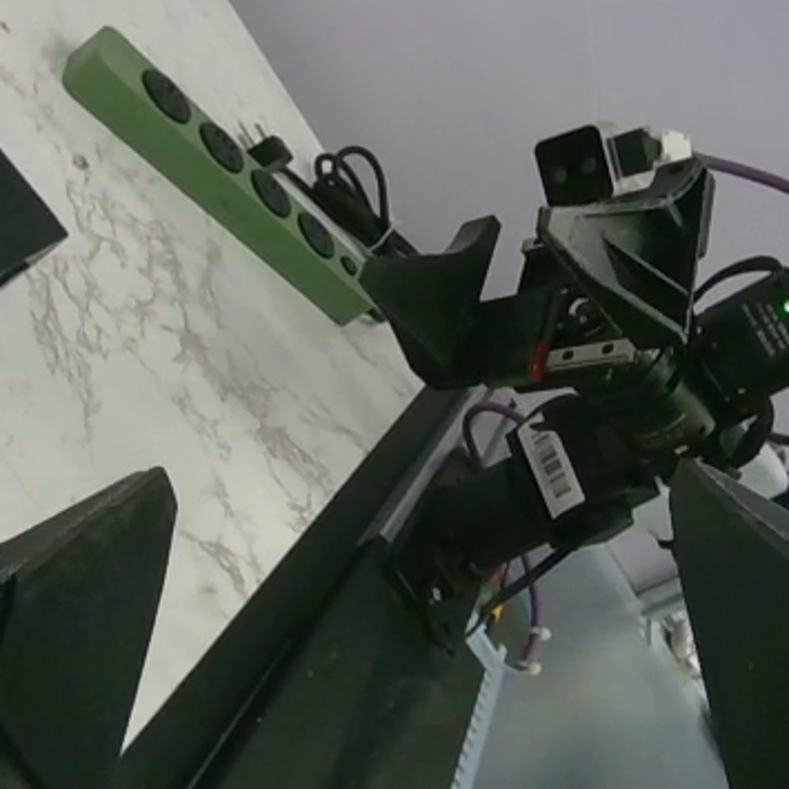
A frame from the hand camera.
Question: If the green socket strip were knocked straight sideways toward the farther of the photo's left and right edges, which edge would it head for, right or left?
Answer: right

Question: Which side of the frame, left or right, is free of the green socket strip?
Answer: right

